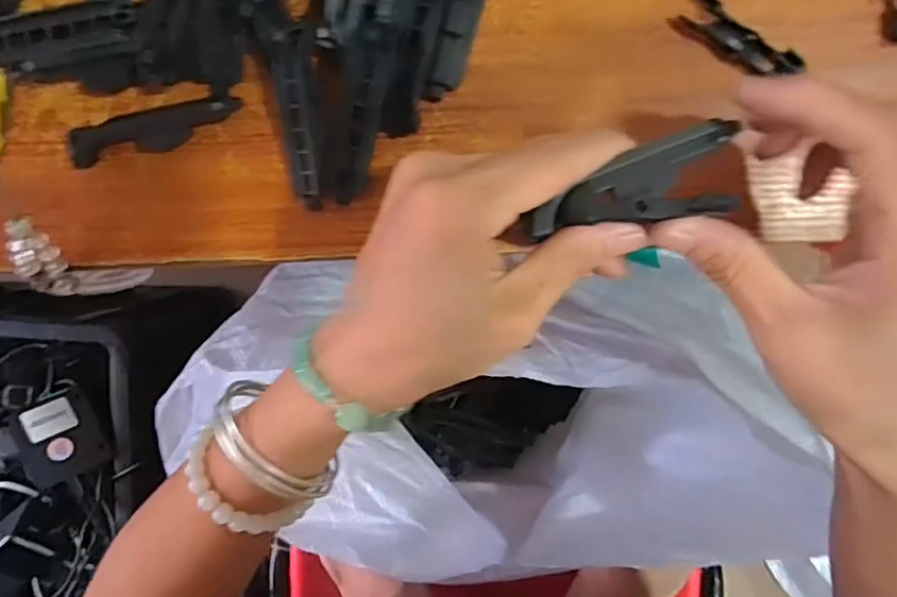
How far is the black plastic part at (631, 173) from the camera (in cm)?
19.5
